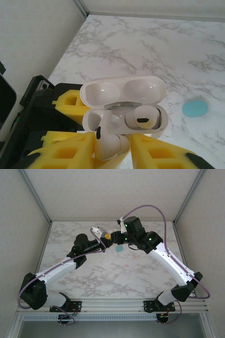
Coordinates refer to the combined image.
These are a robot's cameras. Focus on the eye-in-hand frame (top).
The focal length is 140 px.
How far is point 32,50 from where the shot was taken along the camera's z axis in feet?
2.030

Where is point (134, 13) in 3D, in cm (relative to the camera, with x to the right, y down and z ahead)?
(9.8, -32.5, 62.9)

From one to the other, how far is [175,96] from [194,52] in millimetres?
161

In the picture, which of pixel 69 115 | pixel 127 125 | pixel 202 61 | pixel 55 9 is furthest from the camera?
pixel 55 9

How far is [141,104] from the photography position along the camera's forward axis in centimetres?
9.6

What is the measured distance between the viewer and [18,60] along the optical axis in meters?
0.583

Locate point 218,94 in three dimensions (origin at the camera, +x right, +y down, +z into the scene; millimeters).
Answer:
(287, 27, 369)

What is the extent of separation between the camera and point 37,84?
5.53 inches

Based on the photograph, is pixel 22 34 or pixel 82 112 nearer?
pixel 82 112

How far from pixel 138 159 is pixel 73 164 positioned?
3.1cm

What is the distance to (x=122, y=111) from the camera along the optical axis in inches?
3.85

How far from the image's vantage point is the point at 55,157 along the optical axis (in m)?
0.066

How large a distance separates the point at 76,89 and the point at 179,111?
355 millimetres

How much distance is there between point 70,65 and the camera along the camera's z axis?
25.23 inches

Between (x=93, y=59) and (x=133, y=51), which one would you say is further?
(x=93, y=59)

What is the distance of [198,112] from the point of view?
0.349m

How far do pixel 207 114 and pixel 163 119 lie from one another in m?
0.352

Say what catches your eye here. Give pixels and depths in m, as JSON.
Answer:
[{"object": "white charging case", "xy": [160, 129], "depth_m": 0.086}]
